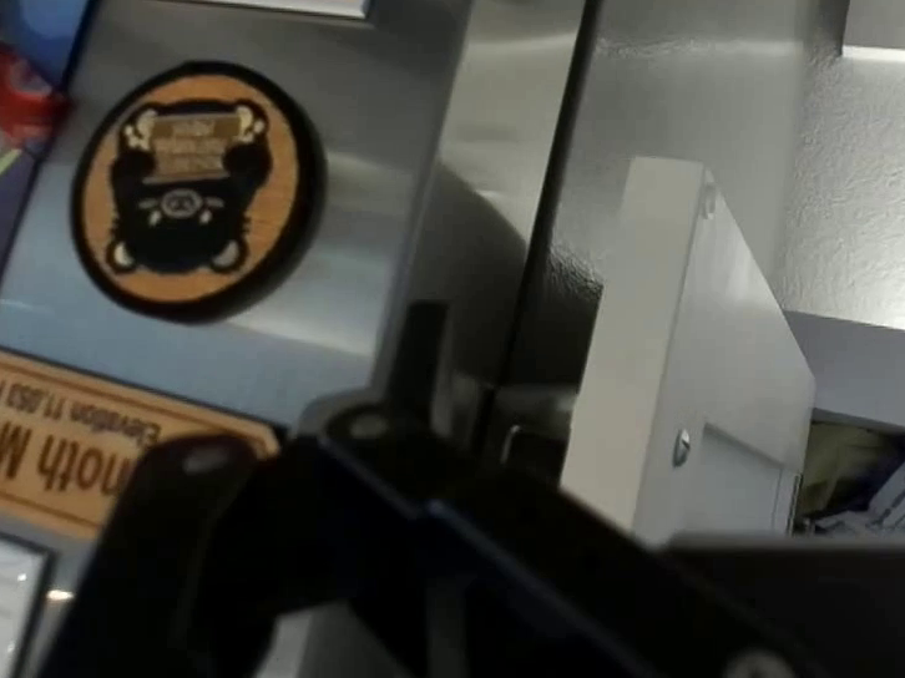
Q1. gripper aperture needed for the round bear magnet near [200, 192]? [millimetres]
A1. 59 mm.

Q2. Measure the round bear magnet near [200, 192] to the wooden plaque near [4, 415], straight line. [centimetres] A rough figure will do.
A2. 6 cm.

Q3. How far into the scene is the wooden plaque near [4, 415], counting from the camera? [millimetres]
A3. 200 mm.

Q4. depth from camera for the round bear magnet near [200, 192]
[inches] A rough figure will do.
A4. 8 in.

